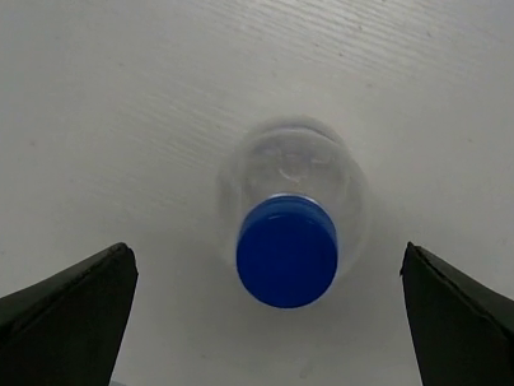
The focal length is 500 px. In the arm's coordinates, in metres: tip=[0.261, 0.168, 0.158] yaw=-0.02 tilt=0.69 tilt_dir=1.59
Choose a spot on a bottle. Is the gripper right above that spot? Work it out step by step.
Bottle: at (298, 161)
Going straight down, the gripper lands at: (268, 256)
Error right in the image ≈ 0.007 m
Error up in the image ≈ 0.011 m
Image right, in the arm's axes = (cos(yaw), sin(yaw)) = (cos(-0.02), sin(-0.02)) = (1.000, -0.020)
Image up, in the arm's axes = (-sin(yaw), cos(yaw)) = (0.020, 1.000)
Move = error right * image right + error up * image up = 0.007 * (1.000, -0.020) + 0.011 * (0.020, 1.000) = (0.007, 0.011) m
Target = tip + move = (0.261, 0.168) + (0.007, 0.011) = (0.268, 0.179) m
Length of the move = sqrt(0.007^2 + 0.011^2) = 0.013 m
Lined up (within 0.02 m)? 0.013 < 0.02, so yes
